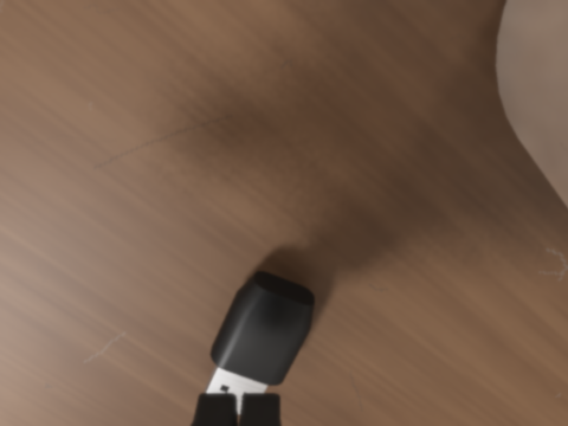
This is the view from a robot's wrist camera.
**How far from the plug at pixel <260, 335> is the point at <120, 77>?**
5.8 cm

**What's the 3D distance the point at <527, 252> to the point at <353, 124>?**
4.7 cm

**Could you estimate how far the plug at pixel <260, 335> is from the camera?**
11.8 cm

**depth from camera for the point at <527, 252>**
12.1 cm

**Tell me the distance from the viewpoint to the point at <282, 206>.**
11.7 cm

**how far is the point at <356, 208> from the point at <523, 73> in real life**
4.3 cm

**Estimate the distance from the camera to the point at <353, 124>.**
11.1 cm

